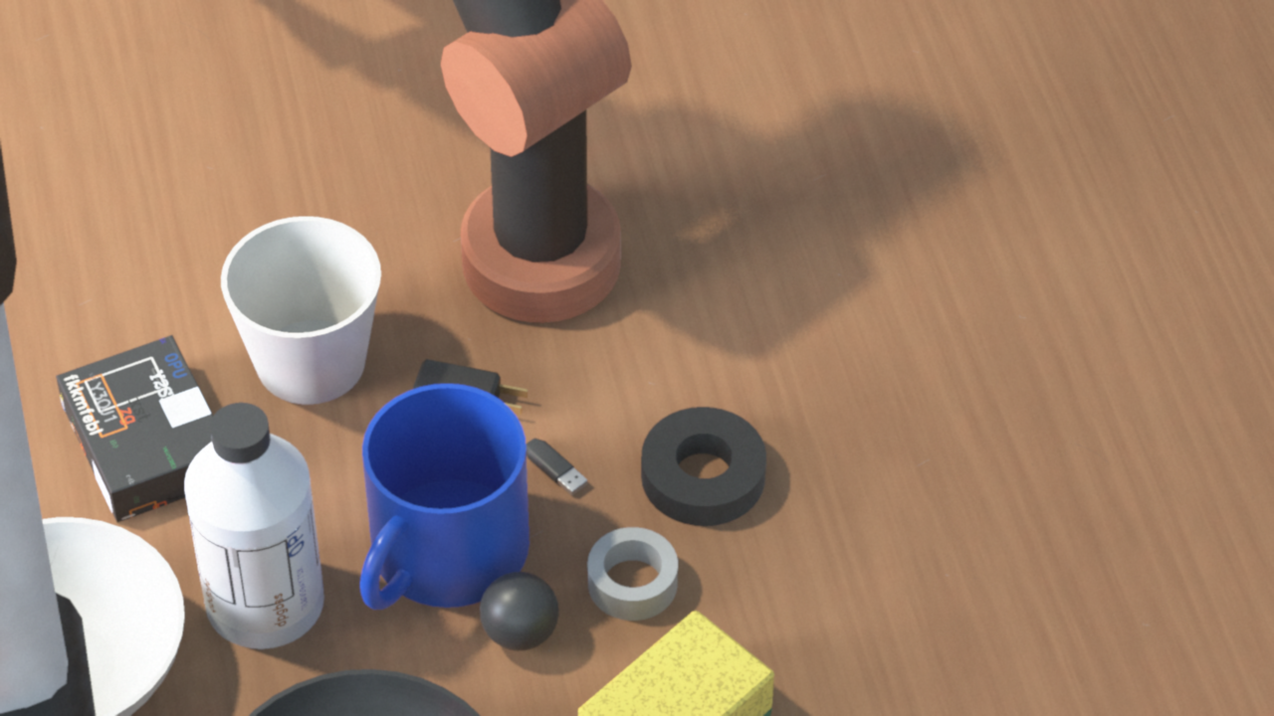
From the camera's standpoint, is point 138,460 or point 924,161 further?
point 924,161

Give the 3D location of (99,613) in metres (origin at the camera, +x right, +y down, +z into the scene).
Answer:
(-0.294, 0.139, 1.757)

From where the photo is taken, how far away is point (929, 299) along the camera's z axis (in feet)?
6.264

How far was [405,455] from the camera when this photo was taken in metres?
1.787

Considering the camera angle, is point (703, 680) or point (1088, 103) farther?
point (1088, 103)

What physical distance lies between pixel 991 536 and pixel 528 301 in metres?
0.304

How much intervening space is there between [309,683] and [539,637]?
0.128 metres

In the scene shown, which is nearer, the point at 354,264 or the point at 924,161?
the point at 354,264

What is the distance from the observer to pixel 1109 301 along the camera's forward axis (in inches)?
75.16

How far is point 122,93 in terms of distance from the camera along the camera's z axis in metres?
2.012

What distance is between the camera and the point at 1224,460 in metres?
1.835

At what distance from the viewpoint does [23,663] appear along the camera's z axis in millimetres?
1452

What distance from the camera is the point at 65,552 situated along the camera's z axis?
1756mm

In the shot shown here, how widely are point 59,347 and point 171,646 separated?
0.825 feet

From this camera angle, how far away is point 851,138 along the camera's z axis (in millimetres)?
1991

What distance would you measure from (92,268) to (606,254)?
310mm

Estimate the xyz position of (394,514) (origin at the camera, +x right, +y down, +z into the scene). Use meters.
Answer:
(-0.129, 0.084, 1.715)
